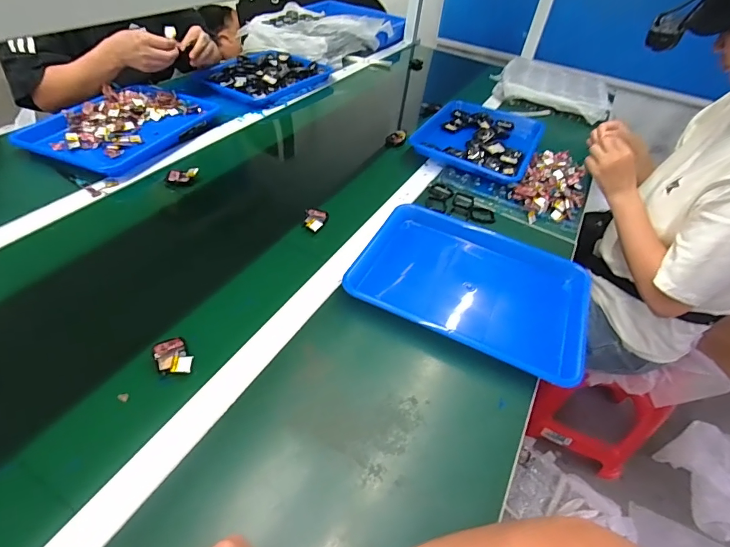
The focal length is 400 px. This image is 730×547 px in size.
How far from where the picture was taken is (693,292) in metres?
0.669

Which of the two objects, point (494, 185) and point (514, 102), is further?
point (514, 102)

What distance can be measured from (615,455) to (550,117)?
937mm

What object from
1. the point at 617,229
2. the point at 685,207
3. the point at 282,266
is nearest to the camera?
the point at 282,266

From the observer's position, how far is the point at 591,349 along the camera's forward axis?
2.876 feet

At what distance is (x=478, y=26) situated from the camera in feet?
5.580

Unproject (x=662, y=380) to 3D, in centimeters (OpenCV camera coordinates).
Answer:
(66.9, 24.0, 91.1)

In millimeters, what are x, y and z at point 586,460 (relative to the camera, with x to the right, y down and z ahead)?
(599, 506, 1097)

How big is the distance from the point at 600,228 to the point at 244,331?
855 millimetres

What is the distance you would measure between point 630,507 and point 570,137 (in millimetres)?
1007

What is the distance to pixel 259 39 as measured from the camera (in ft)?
3.946

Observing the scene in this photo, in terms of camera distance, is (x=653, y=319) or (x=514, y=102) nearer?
(x=653, y=319)

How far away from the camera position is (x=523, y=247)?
66.8 cm

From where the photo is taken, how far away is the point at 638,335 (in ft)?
2.682

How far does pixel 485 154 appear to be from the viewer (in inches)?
34.13

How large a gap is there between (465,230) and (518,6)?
1.177 m

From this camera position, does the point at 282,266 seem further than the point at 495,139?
No

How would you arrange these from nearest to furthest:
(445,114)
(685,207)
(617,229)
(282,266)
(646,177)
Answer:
1. (282,266)
2. (685,207)
3. (617,229)
4. (646,177)
5. (445,114)

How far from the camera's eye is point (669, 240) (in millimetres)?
712

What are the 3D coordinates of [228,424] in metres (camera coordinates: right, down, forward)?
(-0.152, 0.169, 0.451)

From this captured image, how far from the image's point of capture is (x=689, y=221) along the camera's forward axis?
65.5 cm

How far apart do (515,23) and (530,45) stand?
232 millimetres

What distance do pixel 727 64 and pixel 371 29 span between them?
1006 mm
